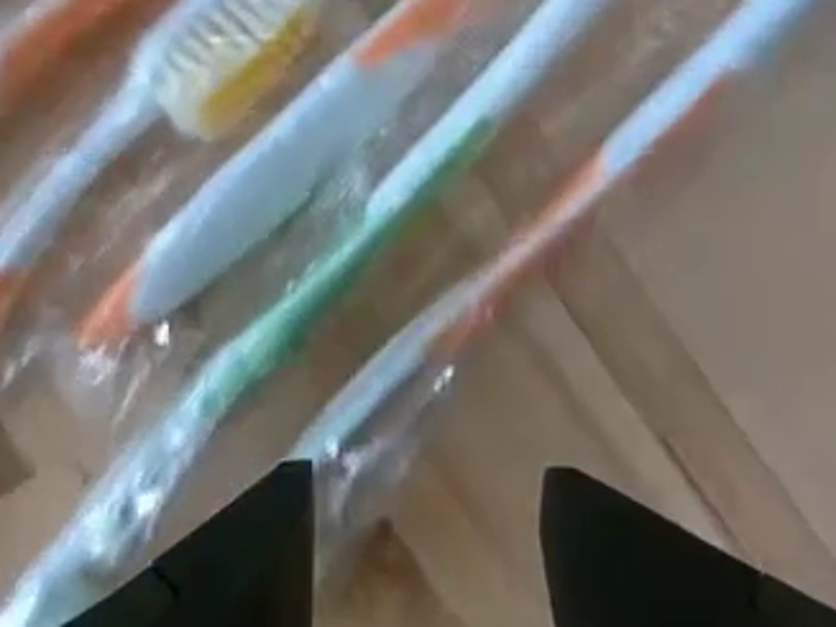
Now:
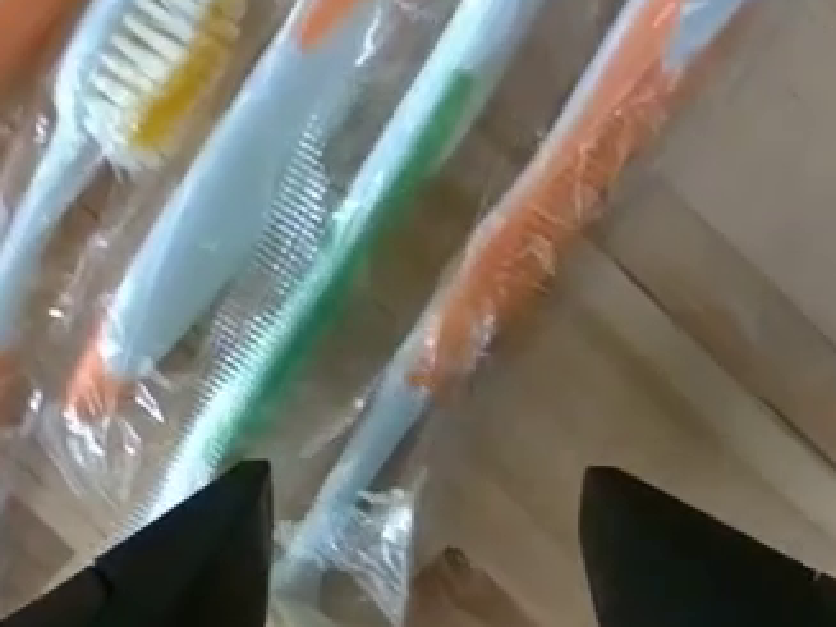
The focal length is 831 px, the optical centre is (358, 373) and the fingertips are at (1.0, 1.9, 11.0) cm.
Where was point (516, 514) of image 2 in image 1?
[445, 495]
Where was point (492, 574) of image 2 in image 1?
[414, 546]
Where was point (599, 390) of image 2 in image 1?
[535, 404]
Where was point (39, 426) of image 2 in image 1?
[41, 347]
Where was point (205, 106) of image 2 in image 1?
[264, 100]
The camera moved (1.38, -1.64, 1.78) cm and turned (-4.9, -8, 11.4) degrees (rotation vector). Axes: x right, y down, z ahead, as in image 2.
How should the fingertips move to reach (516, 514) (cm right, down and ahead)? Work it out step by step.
Same point in image 1: (445, 495)
Lens distortion: small
With the camera's turn undone = (445, 495) rotated by (4.9, 8, -11.4) degrees = (579, 394)
Disparity in y = 394 - 514 = -120 px
Pixels from centre = 394 - 373 = 21 px
Depth = (focal length · move down - pixels from centre · move ahead) / disparity = (831 · (-1.64) - 21 · 1.78) / (-120) = (-1362.84 - 37.38) / (-120) = -1400.22 / (-120) = 11.7 cm
Right of the camera = (x - centre x) · depth / focal length = (516 - 358) · 11.7 / 831 = 2.2 cm
Down from the camera = (y - centre y) · depth / focal length = (514 - 373) · 11.7 / 831 = 2.0 cm
From the fingertips = (right, down, depth) - fingertips = (2.2, 2.0, 11.7) - (1.0, 1.9, 11.0) = (1.2, 0.1, 0.7) cm
Between the fingers? maybe
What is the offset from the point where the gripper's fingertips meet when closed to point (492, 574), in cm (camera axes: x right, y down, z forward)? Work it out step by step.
Same point in image 1: (414, 546)
Lens distortion: small
With the camera's turn undone = (414, 546) rotated by (4.9, 8, -11.4) degrees = (557, 450)
Disparity in y = 450 - 574 = -124 px
Pixels from centre = 450 - 373 = 77 px
Depth = (focal length · move down - pixels from centre · move ahead) / disparity = (831 · (-1.64) - 77 · 1.78) / (-124) = (-1362.84 - 137.06) / (-124) = -1499.9 / (-124) = 12.1 cm
Right of the camera = (x - centre x) · depth / focal length = (492 - 358) · 12.1 / 831 = 2.0 cm
Down from the camera = (y - centre y) · depth / focal length = (574 - 373) · 12.1 / 831 = 2.9 cm
From the fingertips = (right, down, depth) - fingertips = (2.0, 2.9, 12.1) - (1.0, 1.9, 11.0) = (1.0, 1.0, 1.1) cm
Between the fingers? maybe
